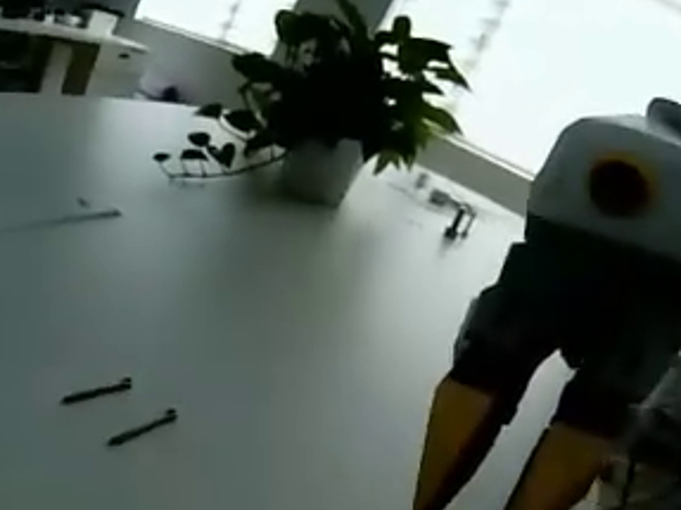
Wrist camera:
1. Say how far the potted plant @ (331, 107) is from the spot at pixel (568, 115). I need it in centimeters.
I'd say 183.2cm.
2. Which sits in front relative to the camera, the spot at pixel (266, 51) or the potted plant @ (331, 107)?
Closer: the potted plant @ (331, 107)
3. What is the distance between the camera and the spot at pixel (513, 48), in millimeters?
Looks like 2277mm.
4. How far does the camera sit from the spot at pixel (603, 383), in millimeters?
Approximately 153mm.
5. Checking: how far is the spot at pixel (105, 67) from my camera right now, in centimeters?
The camera is 274.2cm from the spot at pixel (105, 67).
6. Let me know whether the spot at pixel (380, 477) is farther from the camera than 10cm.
yep
